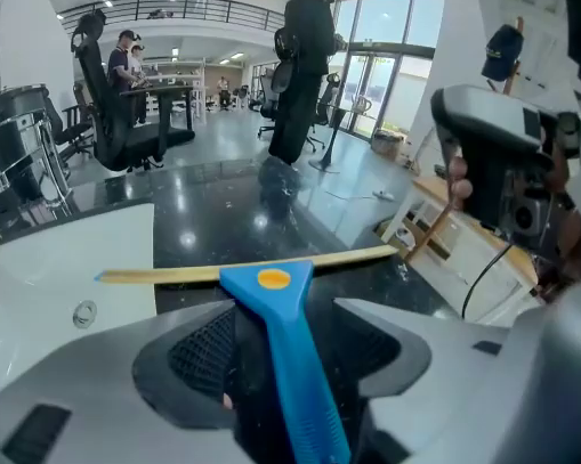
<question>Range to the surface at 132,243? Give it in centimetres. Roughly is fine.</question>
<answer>17 cm.</answer>
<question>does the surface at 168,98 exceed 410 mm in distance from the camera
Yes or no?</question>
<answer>Yes.</answer>
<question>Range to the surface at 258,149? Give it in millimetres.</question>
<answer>2268 mm.</answer>
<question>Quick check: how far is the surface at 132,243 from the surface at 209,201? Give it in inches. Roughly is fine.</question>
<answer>5 in.</answer>
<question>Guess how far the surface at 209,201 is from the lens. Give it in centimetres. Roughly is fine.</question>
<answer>26 cm.</answer>
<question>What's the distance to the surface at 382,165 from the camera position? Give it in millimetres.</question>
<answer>2603 mm.</answer>
